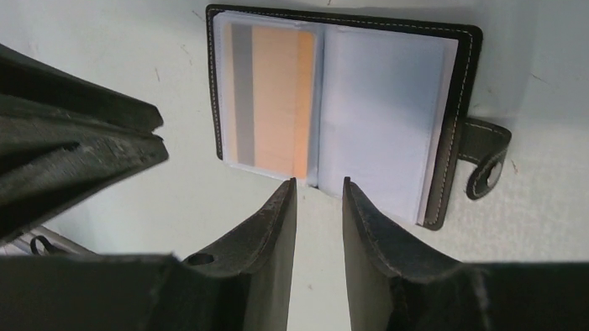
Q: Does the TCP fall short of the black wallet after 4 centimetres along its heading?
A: Yes
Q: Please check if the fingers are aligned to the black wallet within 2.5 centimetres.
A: Yes
